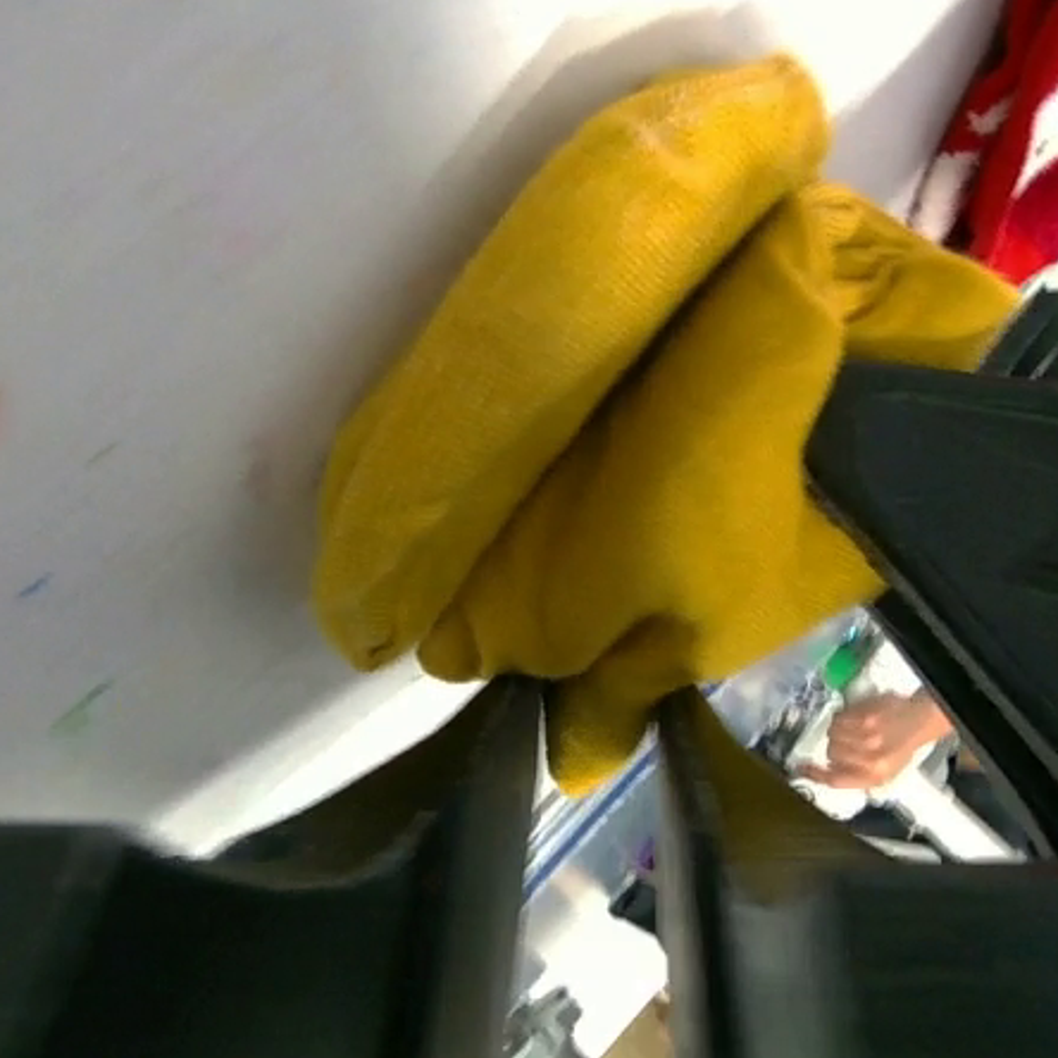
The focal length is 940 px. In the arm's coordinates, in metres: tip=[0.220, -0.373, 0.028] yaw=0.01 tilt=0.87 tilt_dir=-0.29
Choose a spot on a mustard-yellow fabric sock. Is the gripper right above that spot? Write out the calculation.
Mustard-yellow fabric sock: pixel (565, 494)
Spot straight below the gripper: (508, 599)
Gap right in the image ≈ 0.004 m
Gap up in the image ≈ 0.045 m
Image right, in the arm's axes = (cos(yaw), sin(yaw)) = (cos(0.01), sin(0.01)) = (1.000, 0.010)
Image up, in the arm's axes = (-sin(yaw), cos(yaw)) = (-0.010, 1.000)
Move = gap right × image right + gap up × image up = 0.004 × (1.000, 0.010) + 0.045 × (-0.010, 1.000) = (0.004, 0.045) m
New position = tip + move = (0.220, -0.373) + (0.004, 0.045) = (0.224, -0.328) m
Length of the move = √(0.004² + 0.045²) = 0.045 m
Lined up (within 0.02 m)? 0.045 ≥ 0.02, so no
